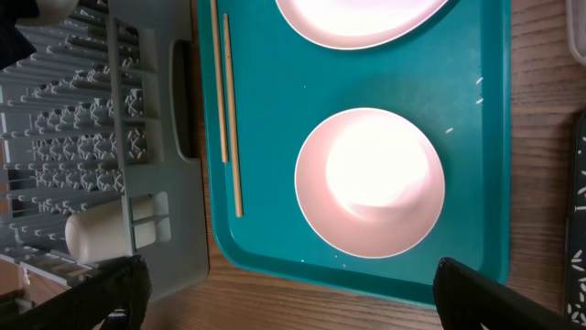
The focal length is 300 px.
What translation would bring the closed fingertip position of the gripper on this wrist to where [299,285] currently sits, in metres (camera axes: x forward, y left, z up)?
(0.237, -0.011, -0.101)

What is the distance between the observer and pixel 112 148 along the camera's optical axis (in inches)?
18.19

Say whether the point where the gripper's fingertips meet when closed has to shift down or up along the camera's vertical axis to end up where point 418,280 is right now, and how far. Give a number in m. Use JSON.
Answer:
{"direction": "down", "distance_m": 0.069}

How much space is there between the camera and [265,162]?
0.339m

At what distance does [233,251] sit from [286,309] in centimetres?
9.2

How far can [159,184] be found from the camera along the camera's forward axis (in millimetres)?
346

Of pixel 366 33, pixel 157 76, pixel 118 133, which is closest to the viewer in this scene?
pixel 366 33

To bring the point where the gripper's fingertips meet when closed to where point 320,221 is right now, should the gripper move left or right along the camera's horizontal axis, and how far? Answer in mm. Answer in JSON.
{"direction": "right", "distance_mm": 27}

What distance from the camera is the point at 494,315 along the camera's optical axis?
68 mm

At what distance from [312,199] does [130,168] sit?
200 mm

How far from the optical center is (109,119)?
1.519 ft

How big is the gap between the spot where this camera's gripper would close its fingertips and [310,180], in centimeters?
17.9

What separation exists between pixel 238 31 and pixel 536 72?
285mm

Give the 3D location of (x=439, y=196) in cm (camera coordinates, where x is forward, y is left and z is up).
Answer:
(21.5, -10.8, -2.4)

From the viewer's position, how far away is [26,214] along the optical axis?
58.2 cm

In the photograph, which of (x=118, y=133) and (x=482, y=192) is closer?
(x=482, y=192)

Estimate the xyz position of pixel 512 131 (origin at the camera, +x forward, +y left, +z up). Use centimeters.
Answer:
(22.3, -16.8, 2.4)

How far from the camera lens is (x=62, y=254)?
492 millimetres

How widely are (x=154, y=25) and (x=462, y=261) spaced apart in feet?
1.300

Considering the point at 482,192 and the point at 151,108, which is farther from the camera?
the point at 151,108

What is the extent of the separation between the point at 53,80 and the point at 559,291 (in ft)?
2.470

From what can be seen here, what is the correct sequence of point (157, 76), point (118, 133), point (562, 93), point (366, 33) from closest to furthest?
point (562, 93) < point (366, 33) < point (118, 133) < point (157, 76)

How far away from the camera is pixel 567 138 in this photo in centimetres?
20.7

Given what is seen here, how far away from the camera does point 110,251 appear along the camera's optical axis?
33.2 cm

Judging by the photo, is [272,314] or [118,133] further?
[272,314]

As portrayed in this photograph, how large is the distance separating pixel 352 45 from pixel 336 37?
0.020 meters

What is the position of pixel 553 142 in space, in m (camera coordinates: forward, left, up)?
(0.211, -0.189, 0.015)
